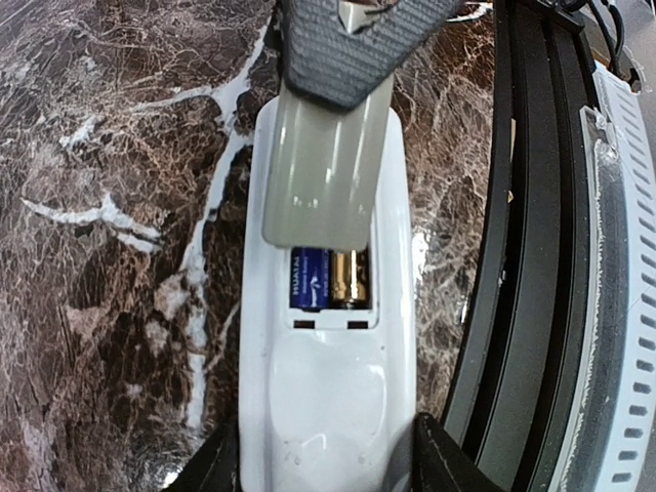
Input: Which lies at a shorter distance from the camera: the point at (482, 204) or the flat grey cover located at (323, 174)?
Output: The flat grey cover located at (323, 174)
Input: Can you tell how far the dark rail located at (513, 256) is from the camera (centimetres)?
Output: Approximately 12.3 cm
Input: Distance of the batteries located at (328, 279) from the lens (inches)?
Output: Approximately 3.6 in
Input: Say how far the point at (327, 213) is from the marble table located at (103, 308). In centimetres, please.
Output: Approximately 8.6 cm
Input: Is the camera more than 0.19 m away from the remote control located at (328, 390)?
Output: No
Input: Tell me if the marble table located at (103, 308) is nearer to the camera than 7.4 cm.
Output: No
